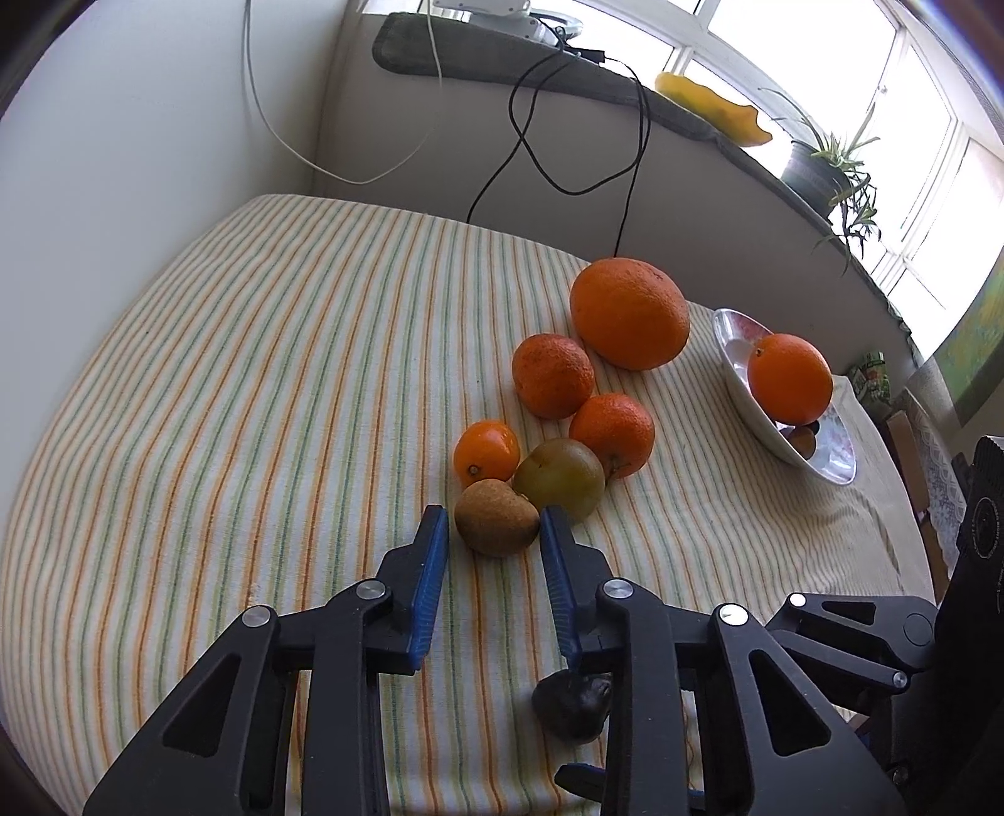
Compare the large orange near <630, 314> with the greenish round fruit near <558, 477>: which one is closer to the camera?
the greenish round fruit
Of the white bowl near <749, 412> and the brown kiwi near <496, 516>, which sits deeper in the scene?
the white bowl
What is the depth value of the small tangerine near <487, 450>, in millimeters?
131 mm
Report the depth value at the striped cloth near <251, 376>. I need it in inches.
5.4 in
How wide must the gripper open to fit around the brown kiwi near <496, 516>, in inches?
1.0 in
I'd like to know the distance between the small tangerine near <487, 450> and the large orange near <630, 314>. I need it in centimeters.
10.6 cm
